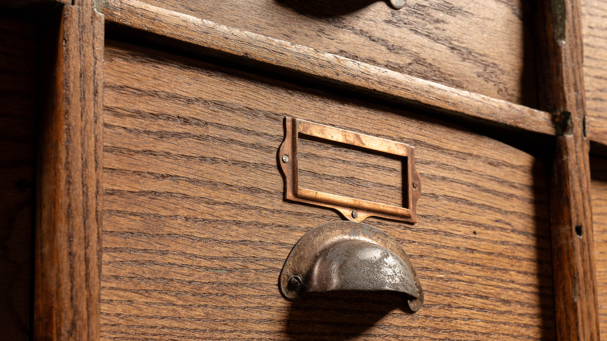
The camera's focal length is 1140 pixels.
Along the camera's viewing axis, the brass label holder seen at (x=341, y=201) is 65.7 centimetres out.
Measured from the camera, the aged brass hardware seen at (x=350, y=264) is 62.3 centimetres away.
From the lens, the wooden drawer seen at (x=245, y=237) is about 62.2 centimetres away.
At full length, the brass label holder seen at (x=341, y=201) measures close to 8.5 centimetres.
